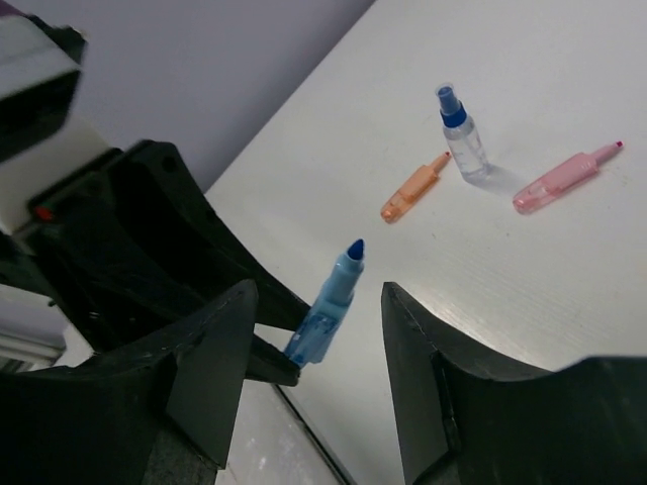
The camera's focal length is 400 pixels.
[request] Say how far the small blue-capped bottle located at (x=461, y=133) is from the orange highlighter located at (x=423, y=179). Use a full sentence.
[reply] Taking depth into account, the small blue-capped bottle located at (x=461, y=133) and the orange highlighter located at (x=423, y=179) are 94 millimeters apart.
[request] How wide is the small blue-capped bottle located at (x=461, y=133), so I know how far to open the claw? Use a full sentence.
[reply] The width of the small blue-capped bottle located at (x=461, y=133) is 29 millimeters.
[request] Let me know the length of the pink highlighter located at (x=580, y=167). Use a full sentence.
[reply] Taking its longest dimension, the pink highlighter located at (x=580, y=167) measures about 116 millimeters.
